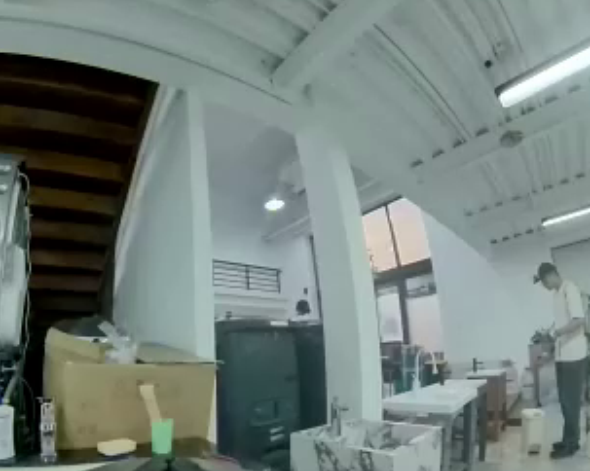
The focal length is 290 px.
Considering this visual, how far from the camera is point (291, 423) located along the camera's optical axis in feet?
4.818

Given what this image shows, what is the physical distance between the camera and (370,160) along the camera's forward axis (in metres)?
2.940

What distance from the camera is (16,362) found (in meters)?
0.717

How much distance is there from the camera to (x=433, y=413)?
1.748m

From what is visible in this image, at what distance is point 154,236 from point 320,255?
105.1 cm

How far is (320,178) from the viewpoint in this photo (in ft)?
6.795

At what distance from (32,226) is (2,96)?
3.248ft

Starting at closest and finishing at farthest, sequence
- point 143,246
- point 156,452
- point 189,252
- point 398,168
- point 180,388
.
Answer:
point 156,452, point 180,388, point 189,252, point 143,246, point 398,168

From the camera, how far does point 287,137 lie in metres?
3.412

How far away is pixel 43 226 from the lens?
5.691ft

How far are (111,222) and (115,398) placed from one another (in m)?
1.805

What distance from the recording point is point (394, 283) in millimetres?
7251

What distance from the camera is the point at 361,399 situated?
58.66 inches

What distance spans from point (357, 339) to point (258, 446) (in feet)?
2.544

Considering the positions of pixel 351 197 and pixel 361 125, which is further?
pixel 361 125

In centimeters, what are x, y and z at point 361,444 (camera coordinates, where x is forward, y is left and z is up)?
(124.3, -38.6, -93.6)

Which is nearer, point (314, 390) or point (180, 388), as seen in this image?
point (180, 388)

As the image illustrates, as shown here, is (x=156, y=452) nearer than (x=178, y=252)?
Yes

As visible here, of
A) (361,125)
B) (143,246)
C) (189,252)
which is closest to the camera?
(189,252)

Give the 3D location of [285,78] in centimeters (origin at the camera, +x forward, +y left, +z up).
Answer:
(198.2, 0.9, 101.8)

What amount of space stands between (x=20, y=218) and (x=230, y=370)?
130.0 cm

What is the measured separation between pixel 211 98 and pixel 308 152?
0.746 metres

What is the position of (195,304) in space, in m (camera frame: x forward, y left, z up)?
(1.216, 0.419, -0.293)
